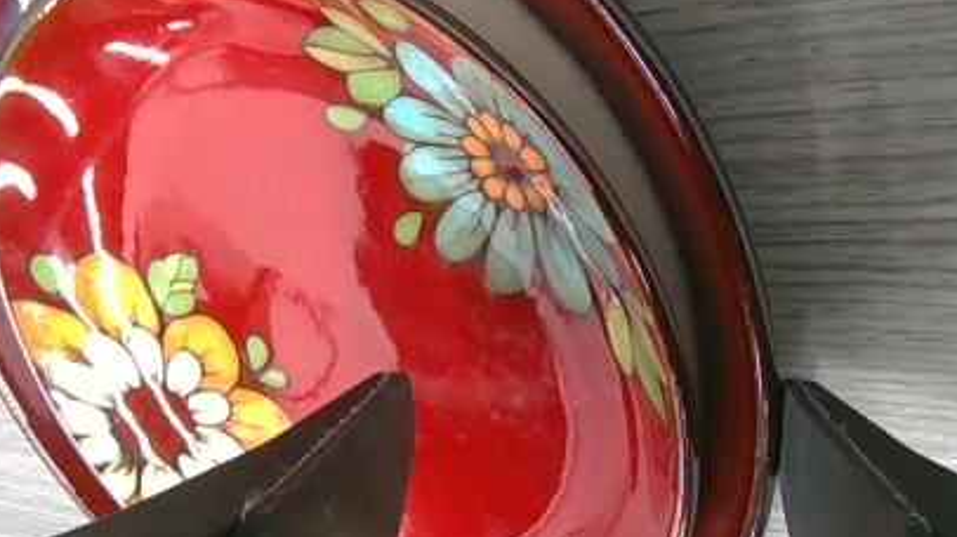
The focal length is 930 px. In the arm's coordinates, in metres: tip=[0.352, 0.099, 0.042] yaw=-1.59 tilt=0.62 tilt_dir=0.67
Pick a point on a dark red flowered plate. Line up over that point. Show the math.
Dark red flowered plate: pixel (281, 121)
Spot straight below the gripper: (601, 384)
Error right in the image: about -0.064 m
Error up in the image: about 0.037 m
Image right, in the arm's axes = (cos(yaw), sin(yaw)) = (cos(-1.59), sin(-1.59)) = (-0.019, -1.000)
Image up, in the arm's axes = (-sin(yaw), cos(yaw)) = (1.000, -0.019)
Move = error right * image right + error up * image up = -0.064 * (-0.019, -1.000) + 0.037 * (1.000, -0.019) = (0.038, 0.063) m
New position = tip + move = (0.352, 0.099) + (0.038, 0.063) = (0.390, 0.162) m
Distance to move = sqrt(0.038^2 + 0.063^2) = 0.074 m
Already lined up (within 0.02 m)? 0.074 >= 0.02, so no
